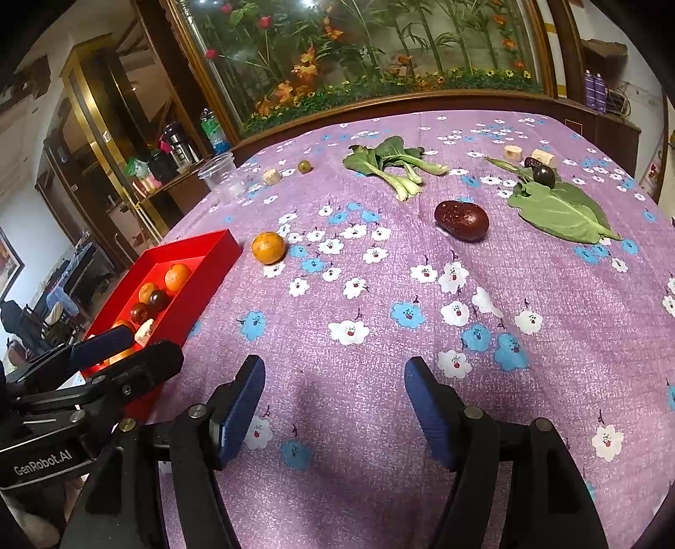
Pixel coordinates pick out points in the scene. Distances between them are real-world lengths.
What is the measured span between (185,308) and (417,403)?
0.725 feet

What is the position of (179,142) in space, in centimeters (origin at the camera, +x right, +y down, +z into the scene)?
(-111.1, -106.4, 139.0)

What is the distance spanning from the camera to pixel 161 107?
1305 mm

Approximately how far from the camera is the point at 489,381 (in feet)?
0.384

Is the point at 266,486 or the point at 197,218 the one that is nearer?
the point at 266,486

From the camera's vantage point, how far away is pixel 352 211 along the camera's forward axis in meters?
0.265

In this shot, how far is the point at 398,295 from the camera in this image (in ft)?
0.588

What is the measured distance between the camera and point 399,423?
120 millimetres

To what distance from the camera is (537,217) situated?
178 mm

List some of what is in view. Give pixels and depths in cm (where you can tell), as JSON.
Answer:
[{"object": "flat leaf", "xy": [561, 210]}, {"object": "large dark red fruit", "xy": [462, 220], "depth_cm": 17.9}, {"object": "small green fruit", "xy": [304, 166], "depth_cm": 40.3}, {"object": "loose orange", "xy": [268, 247], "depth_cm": 23.9}, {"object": "small dark plum", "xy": [544, 175]}]

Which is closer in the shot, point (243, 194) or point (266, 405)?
point (266, 405)

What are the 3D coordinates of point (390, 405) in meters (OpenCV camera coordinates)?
(0.031, 0.062, 0.129)

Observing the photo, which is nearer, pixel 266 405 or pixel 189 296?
pixel 266 405

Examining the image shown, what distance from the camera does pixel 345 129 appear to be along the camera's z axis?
0.556 m

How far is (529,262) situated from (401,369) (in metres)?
0.131

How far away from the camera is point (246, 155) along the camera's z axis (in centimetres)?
133.6

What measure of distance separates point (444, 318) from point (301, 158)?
1.492 feet

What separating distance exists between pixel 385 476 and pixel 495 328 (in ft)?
0.324
